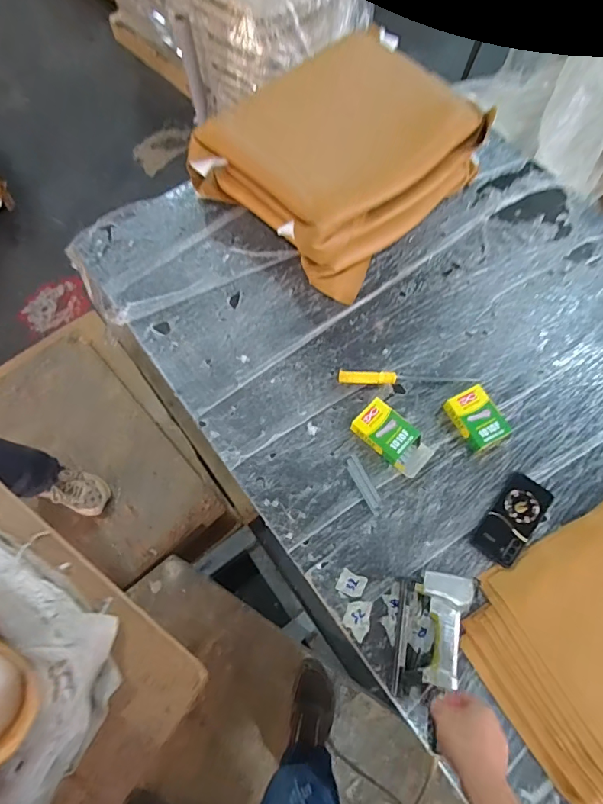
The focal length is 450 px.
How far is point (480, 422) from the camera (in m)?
0.859
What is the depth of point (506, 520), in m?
0.805
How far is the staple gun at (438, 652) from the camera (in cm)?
73.8
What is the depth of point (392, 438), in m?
0.847
